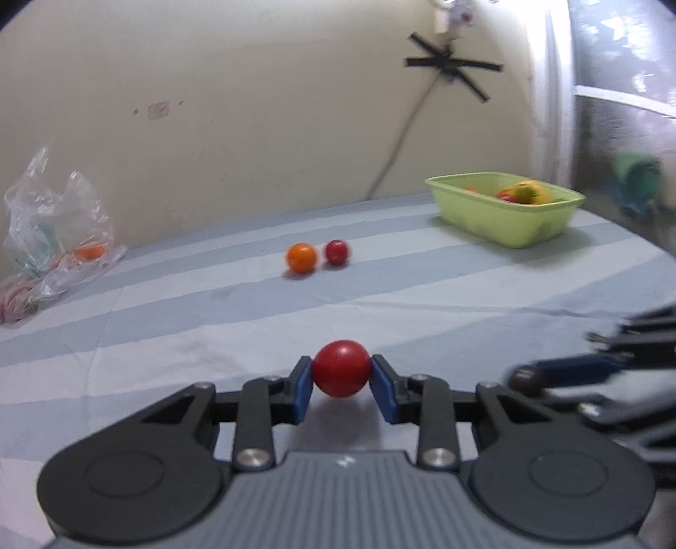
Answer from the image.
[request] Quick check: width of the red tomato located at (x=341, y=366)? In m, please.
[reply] Roughly 0.027 m
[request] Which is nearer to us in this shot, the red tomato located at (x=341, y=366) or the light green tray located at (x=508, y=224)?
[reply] The red tomato
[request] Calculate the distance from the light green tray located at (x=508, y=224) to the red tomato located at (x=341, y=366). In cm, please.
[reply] Roughly 25.0 cm
